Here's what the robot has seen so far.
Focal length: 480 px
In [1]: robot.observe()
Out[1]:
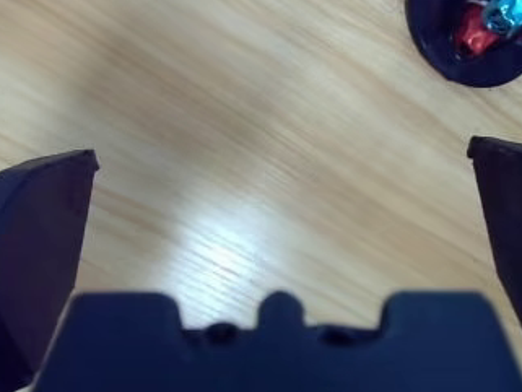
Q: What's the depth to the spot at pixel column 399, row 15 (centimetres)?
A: 32.5 centimeters
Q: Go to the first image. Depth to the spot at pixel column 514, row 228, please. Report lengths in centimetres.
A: 10.0 centimeters
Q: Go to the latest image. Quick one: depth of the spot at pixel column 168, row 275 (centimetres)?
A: 29.7 centimeters
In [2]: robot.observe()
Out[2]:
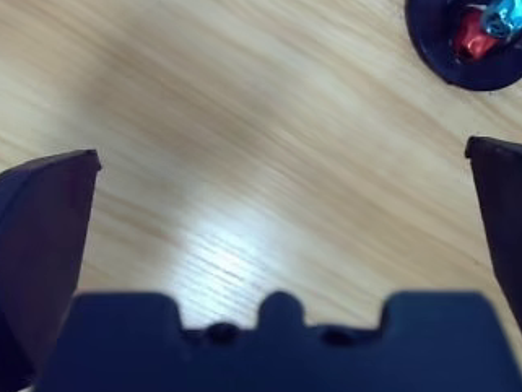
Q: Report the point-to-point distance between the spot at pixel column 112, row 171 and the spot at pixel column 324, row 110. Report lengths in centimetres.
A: 14.0 centimeters
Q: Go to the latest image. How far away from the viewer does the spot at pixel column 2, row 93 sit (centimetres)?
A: 27.9 centimeters
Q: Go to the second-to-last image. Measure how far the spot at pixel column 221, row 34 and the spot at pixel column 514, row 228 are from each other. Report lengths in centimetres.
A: 24.1 centimeters
